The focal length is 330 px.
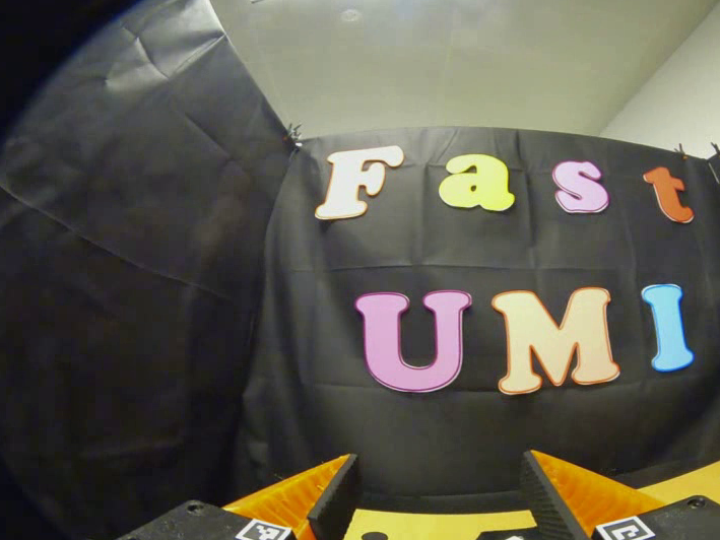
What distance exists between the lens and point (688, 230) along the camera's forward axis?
0.635m

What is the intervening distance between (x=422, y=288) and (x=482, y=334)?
0.207 metres

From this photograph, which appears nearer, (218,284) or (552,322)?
(552,322)

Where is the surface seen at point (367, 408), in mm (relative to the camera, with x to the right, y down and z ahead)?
(2, 400, 760)

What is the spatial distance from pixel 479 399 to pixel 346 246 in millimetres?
612

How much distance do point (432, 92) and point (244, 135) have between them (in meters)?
1.660

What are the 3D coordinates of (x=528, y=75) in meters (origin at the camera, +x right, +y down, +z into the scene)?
(0.982, -1.541, 1.571)

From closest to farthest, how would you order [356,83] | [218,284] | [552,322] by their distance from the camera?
[552,322] → [218,284] → [356,83]

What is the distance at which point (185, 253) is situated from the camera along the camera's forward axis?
2.180ft

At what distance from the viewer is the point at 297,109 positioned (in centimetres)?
224.8

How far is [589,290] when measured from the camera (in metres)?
0.681

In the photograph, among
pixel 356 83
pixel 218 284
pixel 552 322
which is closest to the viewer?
pixel 552 322

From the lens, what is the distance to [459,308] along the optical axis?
768 millimetres

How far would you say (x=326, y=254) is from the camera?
976 millimetres

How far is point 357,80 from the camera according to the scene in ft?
6.323

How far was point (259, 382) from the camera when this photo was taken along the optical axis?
2.839ft

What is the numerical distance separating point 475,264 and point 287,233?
61.4cm

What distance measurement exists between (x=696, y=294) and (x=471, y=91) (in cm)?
201.1

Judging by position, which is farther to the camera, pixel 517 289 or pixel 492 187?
pixel 492 187

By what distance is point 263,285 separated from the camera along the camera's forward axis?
3.258ft

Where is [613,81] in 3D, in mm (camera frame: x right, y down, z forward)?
(1557, -1586, 1319)

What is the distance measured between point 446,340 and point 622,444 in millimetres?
593
